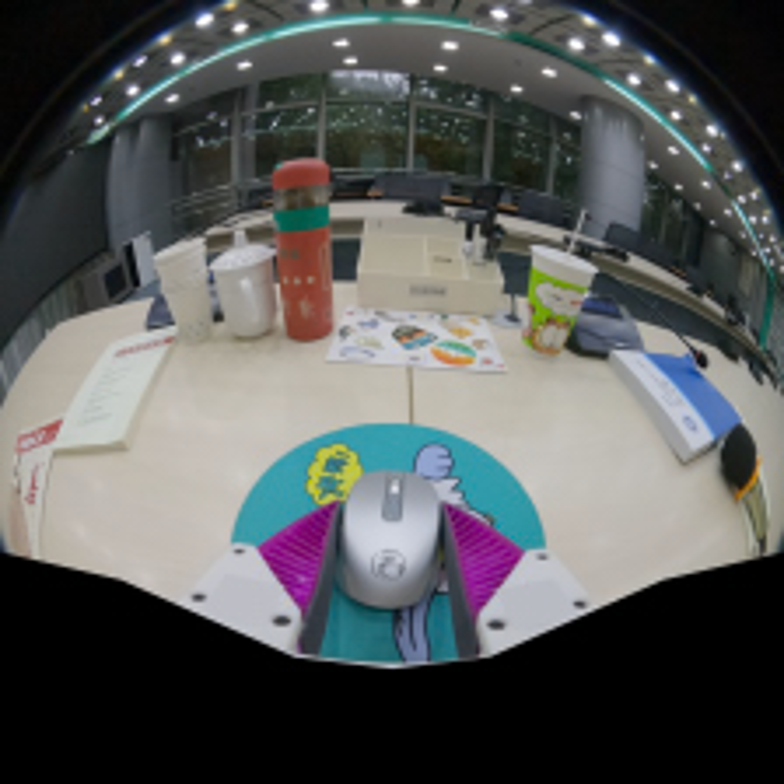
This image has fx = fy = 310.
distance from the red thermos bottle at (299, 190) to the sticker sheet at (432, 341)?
It's about 25 cm.

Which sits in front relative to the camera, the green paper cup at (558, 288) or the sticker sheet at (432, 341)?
That would be the green paper cup.

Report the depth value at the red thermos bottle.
Somewhere near 26 cm.

